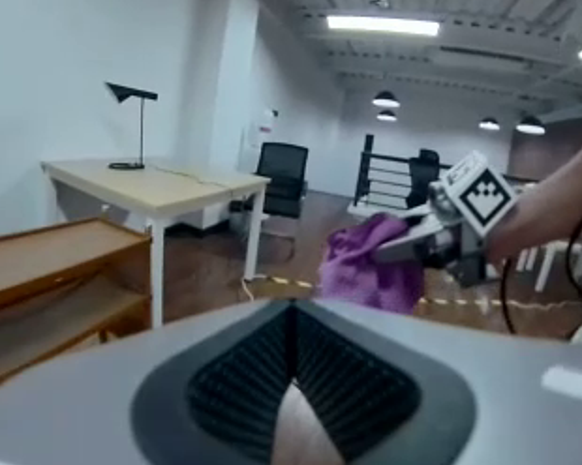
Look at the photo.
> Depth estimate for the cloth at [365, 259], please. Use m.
0.344 m
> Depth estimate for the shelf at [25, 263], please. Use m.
0.517 m
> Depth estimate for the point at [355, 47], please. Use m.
3.863 m
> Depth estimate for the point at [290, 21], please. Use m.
2.878 m
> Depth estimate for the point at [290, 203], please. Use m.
2.263 m
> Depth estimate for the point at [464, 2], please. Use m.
2.075 m
